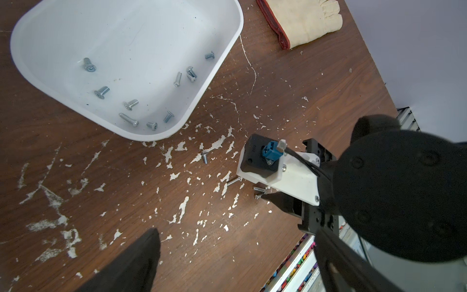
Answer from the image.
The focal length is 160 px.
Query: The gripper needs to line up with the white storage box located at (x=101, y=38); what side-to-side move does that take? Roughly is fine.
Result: 18 cm left, more or less.
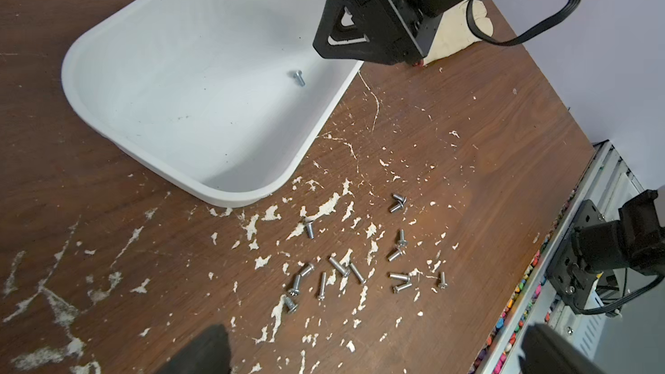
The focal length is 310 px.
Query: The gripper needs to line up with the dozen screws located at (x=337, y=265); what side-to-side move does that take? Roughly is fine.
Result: 3 cm left, more or less.
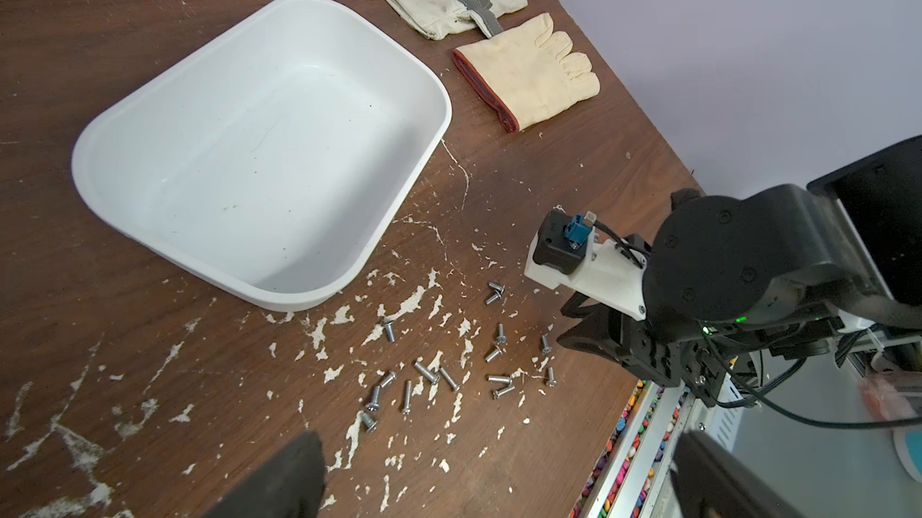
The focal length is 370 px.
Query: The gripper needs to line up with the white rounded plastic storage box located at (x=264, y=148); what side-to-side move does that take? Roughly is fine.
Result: 19 cm left, more or less.
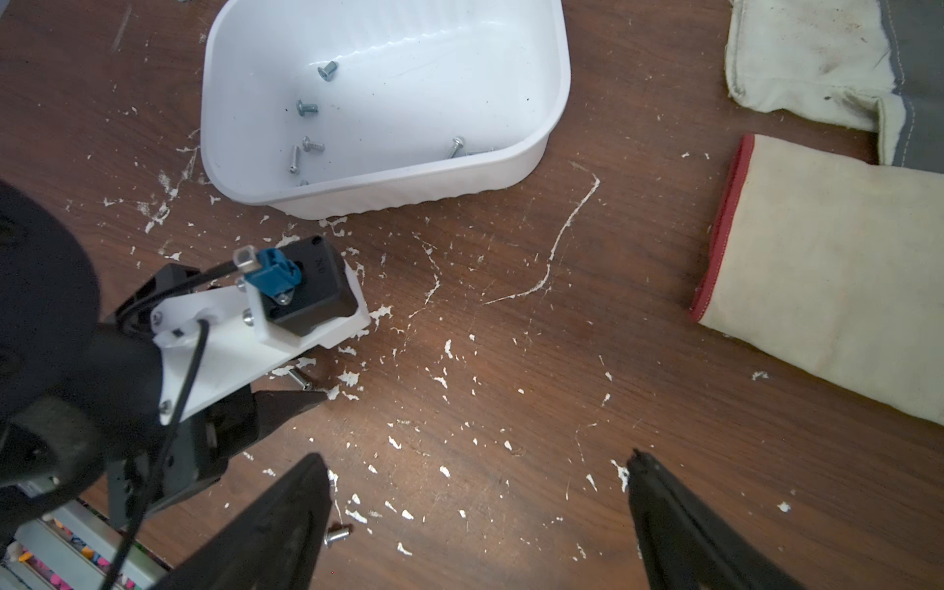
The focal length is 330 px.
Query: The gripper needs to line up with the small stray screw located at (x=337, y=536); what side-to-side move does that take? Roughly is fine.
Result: 10 cm left, more or less.
